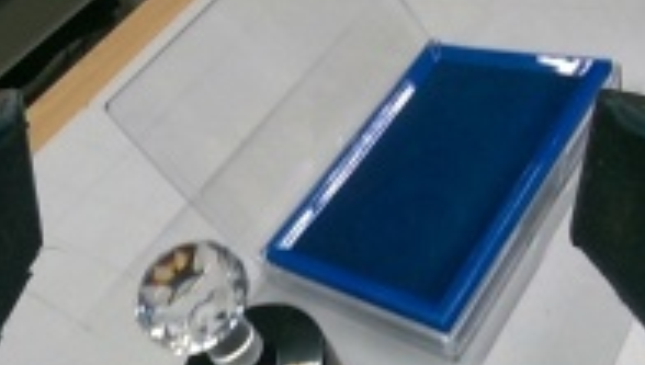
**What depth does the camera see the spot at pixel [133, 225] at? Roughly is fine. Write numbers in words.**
three hundred forty-seven millimetres

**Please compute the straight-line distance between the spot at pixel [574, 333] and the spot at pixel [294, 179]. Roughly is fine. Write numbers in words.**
one hundred twenty-seven millimetres

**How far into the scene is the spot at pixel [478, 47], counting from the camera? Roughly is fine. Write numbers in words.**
three hundred forty-eight millimetres

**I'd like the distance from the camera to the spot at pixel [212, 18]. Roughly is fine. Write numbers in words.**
two hundred seventy-five millimetres

